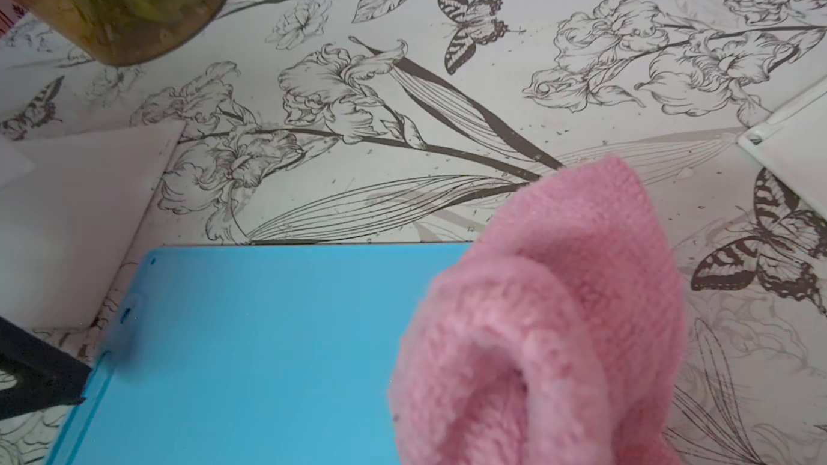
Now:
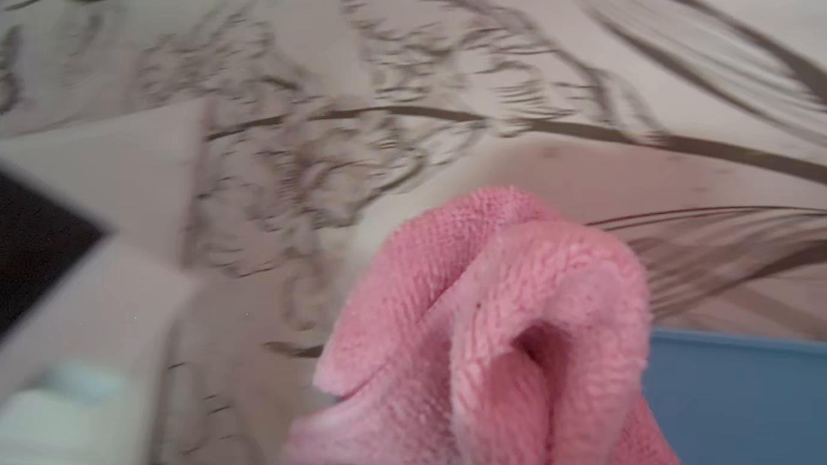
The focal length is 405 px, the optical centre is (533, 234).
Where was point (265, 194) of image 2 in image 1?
[207, 171]
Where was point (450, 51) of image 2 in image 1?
[330, 103]
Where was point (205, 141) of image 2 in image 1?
[177, 143]
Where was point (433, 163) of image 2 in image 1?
[309, 156]
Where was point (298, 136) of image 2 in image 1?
[236, 142]
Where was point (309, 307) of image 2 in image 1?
[220, 229]
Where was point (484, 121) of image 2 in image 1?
[340, 136]
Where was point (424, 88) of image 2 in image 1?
[312, 120]
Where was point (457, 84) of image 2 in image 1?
[330, 119]
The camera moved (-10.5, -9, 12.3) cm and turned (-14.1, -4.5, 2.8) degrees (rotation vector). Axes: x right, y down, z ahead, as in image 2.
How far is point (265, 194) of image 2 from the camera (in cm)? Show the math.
In image 1: (207, 171)
Lens distortion: small
Without the rotation = (207, 171) rotated by (14.1, 4.5, -2.8) degrees = (233, 86)
Parallax in y = 86 - 194 = -108 px
Pixels from centre = 86 - 234 = -148 px
Depth = (focal length * move down - pixels from centre * move ahead) / parallax = (405 * (-9) - (-148) * 12.3) / (-108) = (-3645 - (-1820.4)) / (-108) = -1824.6 / (-108) = 16.9 cm
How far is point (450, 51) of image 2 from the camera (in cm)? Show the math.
In image 1: (330, 103)
Lens distortion: small, but non-square pixels can throw off triangulation
Estimated depth ~ 17.1 cm
